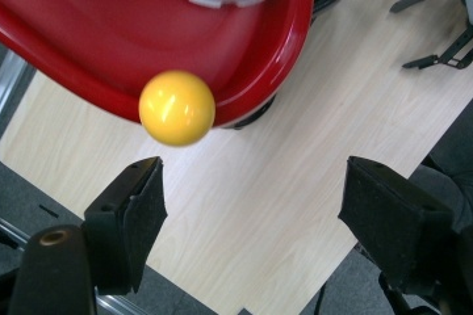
Input: Teleop here, how wide is the yellow ball at column 176, row 106 so I can set the jaws?
a) 0.030 meters b) 0.062 meters
Output: a) 0.030 meters
Input: Tell me the distance from the camera to the yellow ball at column 176, row 106.
a) 0.107 meters b) 0.051 meters
Output: a) 0.107 meters
